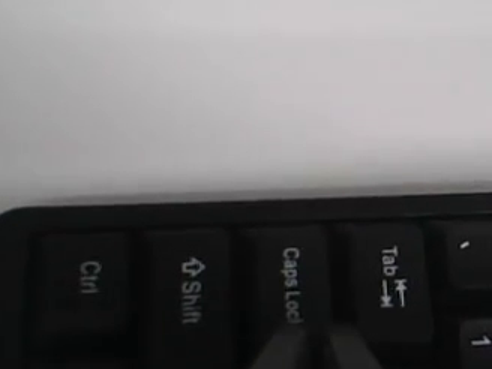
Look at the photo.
- Find the distance between the keyboard seen at [104, 324] and the camera. [cm]
- 13 cm.
